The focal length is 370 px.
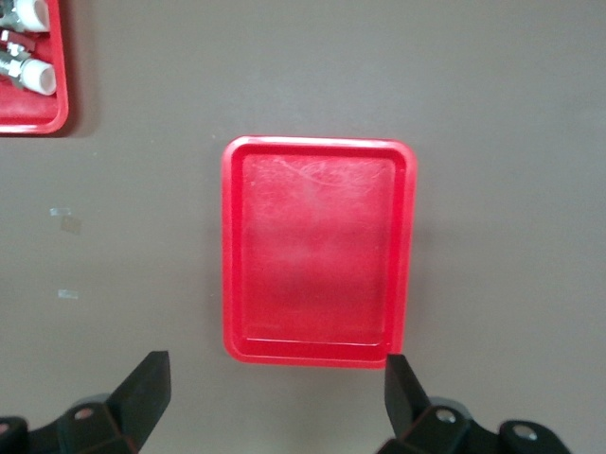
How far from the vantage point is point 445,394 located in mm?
574

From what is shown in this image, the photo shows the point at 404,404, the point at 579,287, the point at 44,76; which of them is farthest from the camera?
the point at 579,287

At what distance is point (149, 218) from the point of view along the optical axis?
1.798 ft

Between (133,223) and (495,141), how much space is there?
1.770 feet

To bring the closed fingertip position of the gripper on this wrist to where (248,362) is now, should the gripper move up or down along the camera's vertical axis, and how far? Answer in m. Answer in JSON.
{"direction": "down", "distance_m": 0.142}

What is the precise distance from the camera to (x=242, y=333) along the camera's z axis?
0.57 meters

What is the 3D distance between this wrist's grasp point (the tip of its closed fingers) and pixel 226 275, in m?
0.38

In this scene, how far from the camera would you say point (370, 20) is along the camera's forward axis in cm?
48.9

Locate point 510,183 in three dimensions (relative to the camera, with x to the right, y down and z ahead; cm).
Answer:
(29.1, -6.3, 51.6)

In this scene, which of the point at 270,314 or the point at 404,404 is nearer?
the point at 404,404

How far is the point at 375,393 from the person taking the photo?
22.79 inches

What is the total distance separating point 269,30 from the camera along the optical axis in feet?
1.63

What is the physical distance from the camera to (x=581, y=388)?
0.56m

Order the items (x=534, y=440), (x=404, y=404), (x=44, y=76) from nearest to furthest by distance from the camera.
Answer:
(x=534, y=440)
(x=404, y=404)
(x=44, y=76)

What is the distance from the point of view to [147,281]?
22.24 inches

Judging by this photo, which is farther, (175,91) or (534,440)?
(175,91)

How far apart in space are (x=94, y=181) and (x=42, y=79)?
0.14 metres

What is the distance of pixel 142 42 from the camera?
50.6cm

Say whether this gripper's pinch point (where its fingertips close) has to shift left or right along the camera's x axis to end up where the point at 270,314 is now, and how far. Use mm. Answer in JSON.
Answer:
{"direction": "left", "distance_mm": 43}

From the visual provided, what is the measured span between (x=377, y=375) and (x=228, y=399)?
243 mm

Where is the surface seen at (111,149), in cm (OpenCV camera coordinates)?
(-28.4, -11.5, 53.3)

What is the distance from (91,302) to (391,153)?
0.51 meters

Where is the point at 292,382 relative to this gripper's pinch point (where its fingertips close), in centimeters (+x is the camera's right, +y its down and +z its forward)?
(-1.0, 18.6, 41.8)

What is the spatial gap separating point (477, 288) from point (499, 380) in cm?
15.6

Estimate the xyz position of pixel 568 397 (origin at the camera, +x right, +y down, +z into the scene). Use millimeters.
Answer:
(409, 264, 565)

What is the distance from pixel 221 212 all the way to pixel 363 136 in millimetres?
232
